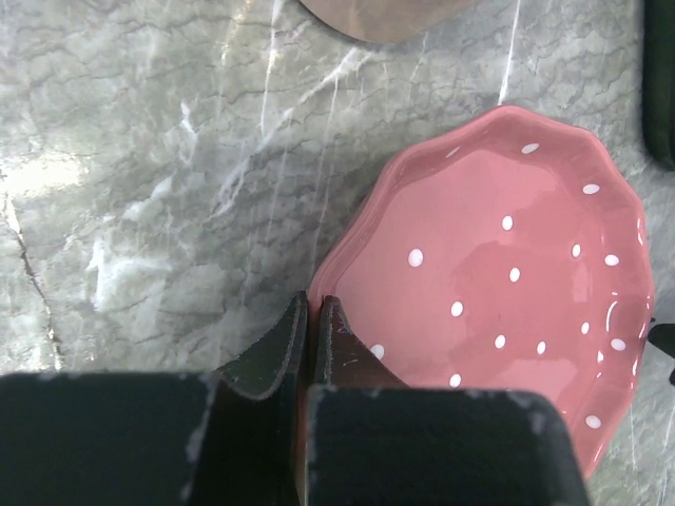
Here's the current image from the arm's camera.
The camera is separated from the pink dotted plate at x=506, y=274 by 19 cm.
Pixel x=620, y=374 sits 22 cm from the camera.
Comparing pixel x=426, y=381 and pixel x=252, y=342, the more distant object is pixel x=426, y=381.
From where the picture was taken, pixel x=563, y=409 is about 22 cm away.
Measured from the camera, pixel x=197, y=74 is 13 cm away.
